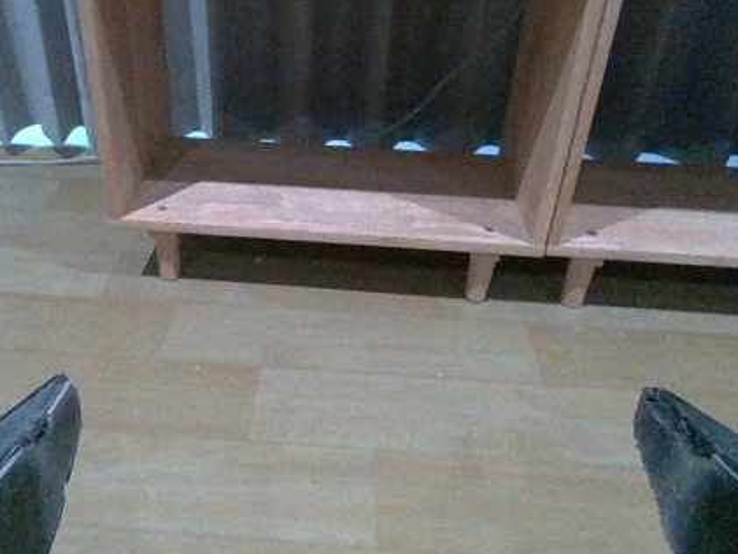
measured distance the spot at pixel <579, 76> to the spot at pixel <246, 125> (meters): 0.62
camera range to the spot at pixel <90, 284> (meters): 1.02
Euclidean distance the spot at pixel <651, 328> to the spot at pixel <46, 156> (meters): 1.15
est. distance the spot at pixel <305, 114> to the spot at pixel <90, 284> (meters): 0.48
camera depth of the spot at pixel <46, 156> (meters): 1.36
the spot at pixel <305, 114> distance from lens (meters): 1.23
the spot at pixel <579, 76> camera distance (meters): 0.86
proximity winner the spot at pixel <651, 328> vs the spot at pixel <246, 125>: spot at pixel <651, 328>
